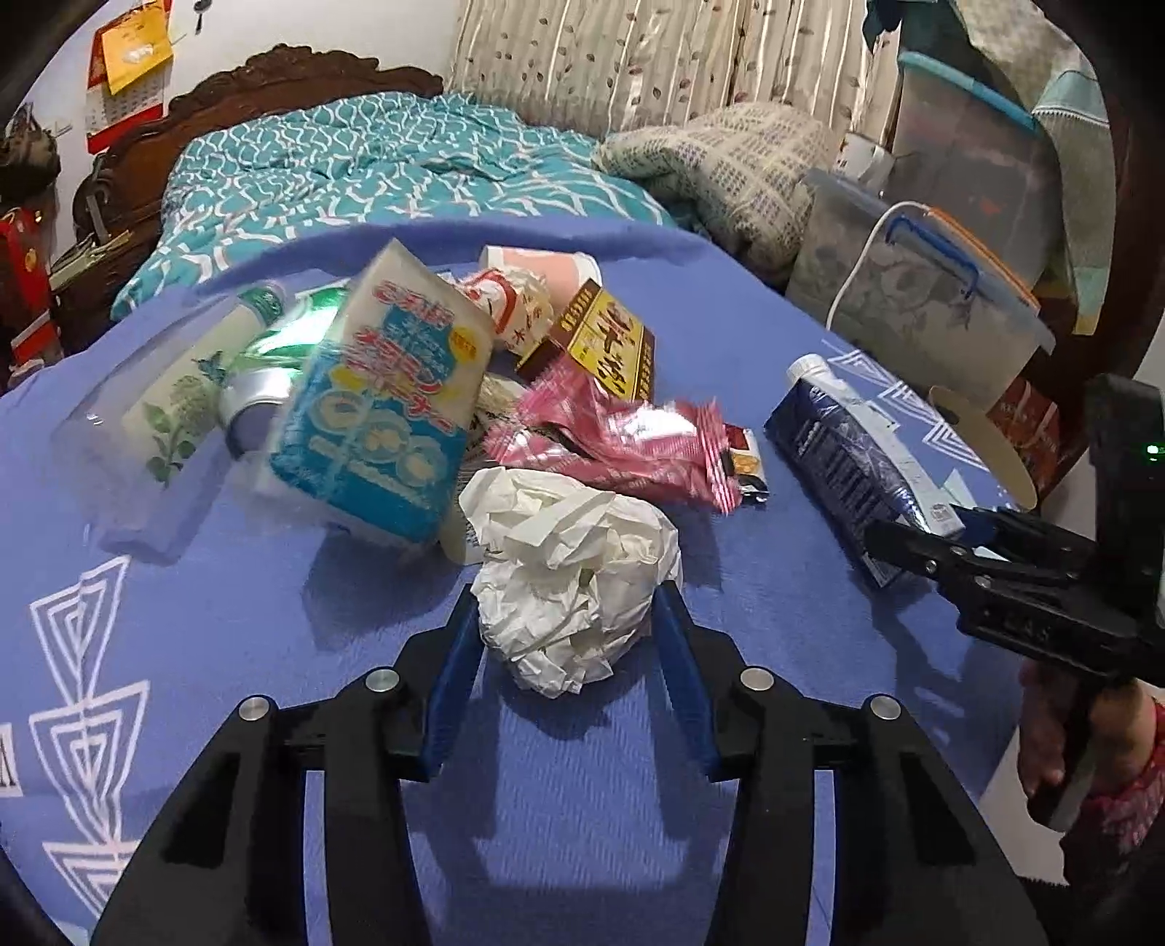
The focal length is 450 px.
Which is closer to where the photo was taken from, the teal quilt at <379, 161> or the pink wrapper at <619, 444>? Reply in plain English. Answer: Of the pink wrapper at <619, 444> and the teal quilt at <379, 161>, the one nearer the lens is the pink wrapper.
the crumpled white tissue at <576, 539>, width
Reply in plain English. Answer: The crumpled white tissue at <576, 539> has a width of 2.4 in.
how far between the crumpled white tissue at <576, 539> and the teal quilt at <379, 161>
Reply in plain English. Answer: Measured in 3D, the distance from the crumpled white tissue at <576, 539> to the teal quilt at <379, 161> is 51.6 in.
